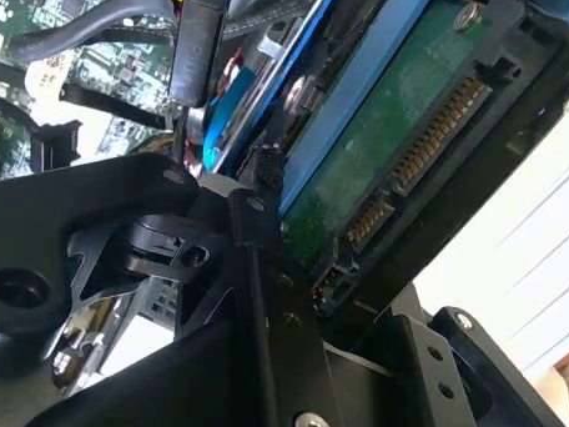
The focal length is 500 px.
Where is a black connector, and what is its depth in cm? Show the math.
Position in the image: (54, 142)
Edge pixels: (32, 151), (76, 143)
Size in pixels = sqrt((76 - 32)^2 + (151 - 143)^2) = 45 px
Real size: about 1.3 cm
Depth = focal length * real size / size in pixels = 500 * 1.3 / 45 = 14.4 cm
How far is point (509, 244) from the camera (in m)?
0.38
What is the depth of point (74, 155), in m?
0.15
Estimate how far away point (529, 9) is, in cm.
8.0
